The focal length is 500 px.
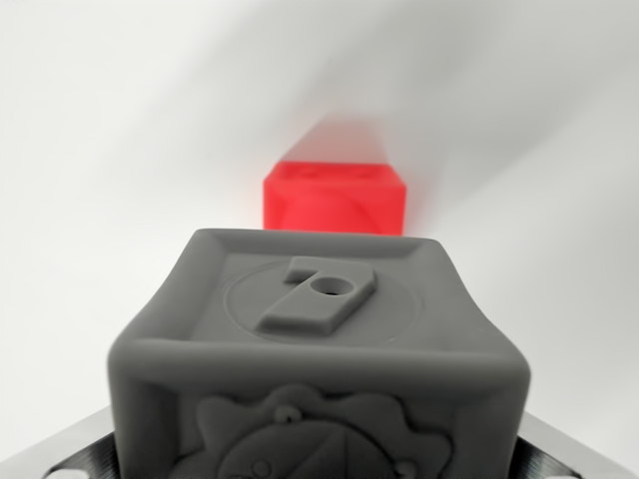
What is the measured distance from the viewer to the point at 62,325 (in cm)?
26.2

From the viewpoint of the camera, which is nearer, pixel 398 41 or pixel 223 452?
pixel 223 452

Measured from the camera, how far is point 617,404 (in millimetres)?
273

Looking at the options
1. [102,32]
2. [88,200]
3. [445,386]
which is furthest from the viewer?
[88,200]

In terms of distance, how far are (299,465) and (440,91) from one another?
0.619ft

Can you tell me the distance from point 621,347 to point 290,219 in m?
0.192

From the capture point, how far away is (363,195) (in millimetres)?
186

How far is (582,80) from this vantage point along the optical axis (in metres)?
0.224

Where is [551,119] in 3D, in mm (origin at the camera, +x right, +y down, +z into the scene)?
(101, -55, 229)

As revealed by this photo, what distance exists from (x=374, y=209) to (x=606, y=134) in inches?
4.83

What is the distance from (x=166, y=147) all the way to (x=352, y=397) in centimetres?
19.2

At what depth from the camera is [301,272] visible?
9.3cm

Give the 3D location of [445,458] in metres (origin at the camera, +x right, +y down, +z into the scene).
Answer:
(0.018, 0.032, 0.076)

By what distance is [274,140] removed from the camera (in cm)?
23.2

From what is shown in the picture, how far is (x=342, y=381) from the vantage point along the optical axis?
0.070 meters

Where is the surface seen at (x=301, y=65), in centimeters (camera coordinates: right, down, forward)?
(-1.2, -7.7, 22.2)

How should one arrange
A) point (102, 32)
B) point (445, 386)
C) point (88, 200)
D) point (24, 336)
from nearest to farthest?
point (445, 386), point (102, 32), point (88, 200), point (24, 336)

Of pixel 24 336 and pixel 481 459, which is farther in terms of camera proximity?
pixel 24 336

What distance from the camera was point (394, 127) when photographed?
9.06 inches

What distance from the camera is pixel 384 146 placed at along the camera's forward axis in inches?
9.17

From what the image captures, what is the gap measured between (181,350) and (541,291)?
224 millimetres

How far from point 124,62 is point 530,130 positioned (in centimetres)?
18.3
